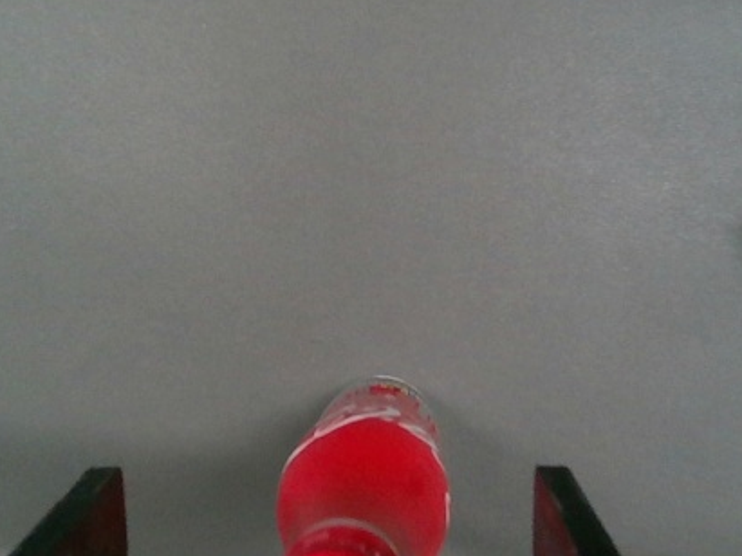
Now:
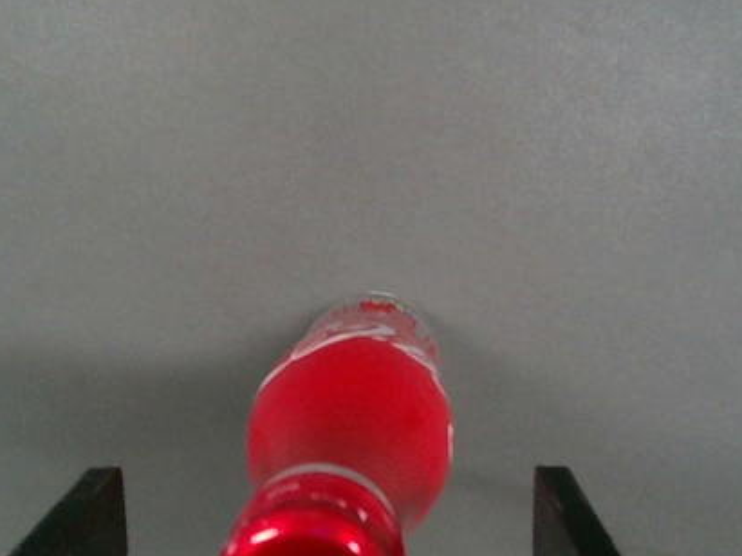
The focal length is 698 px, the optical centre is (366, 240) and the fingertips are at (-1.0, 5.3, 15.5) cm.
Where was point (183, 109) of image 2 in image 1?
[215, 214]
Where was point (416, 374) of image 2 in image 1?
[419, 449]
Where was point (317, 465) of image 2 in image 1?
[342, 520]
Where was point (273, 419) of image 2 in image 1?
[301, 486]
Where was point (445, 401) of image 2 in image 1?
[443, 473]
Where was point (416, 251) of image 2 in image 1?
[418, 340]
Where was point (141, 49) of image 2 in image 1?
[181, 162]
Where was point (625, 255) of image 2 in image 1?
[604, 343]
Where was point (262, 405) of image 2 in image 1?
[291, 475]
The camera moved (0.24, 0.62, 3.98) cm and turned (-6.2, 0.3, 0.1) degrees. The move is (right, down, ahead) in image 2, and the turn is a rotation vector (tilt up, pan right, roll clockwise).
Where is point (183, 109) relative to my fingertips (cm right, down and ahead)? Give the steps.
Same point in image 1: (215, 214)
Lens distortion: small
Without the rotation = (215, 214) rotated by (6.2, -0.3, -0.1) degrees = (210, 138)
Parallax in y = 138 - 109 = 29 px
Pixels from centre = 138 - 240 = -102 px
Depth = (focal length · move down - pixels from centre · move ahead) / parallax = (698 · 0.62 - (-102) · 3.98) / 29 = (432.76 - (-405.96)) / 29 = 838.72 / 29 = 28.9 cm
Right of the camera = (x - centre x) · depth / focal length = (183 - 366) · 28.9 / 698 = -7.6 cm
Down from the camera = (y - centre y) · depth / focal length = (109 - 240) · 28.9 / 698 = -5.4 cm
From the fingertips = (right, down, depth) - fingertips = (-7.6, -5.4, 28.9) - (-1.0, 5.3, 15.5) = (-6.6, -10.7, 13.4) cm
Between the fingers? no
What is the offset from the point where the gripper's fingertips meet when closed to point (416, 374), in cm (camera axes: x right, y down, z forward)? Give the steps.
Same point in image 1: (419, 449)
Lens distortion: small
Without the rotation = (419, 449) rotated by (6.2, -0.3, -0.1) degrees = (414, 369)
Parallax in y = 369 - 374 = -5 px, too small to triangulate
Estimated depth ≈ 17.3 cm
Right of the camera = (x - centre x) · depth / focal length = (416 - 366) · 17.3 / 698 = 1.2 cm
Down from the camera = (y - centre y) · depth / focal length = (374 - 240) · 17.3 / 698 = 3.3 cm
From the fingertips = (right, down, depth) - fingertips = (1.2, 3.3, 17.3) - (-1.0, 5.3, 15.5) = (2.2, -2.0, 1.8) cm
Between the fingers? no
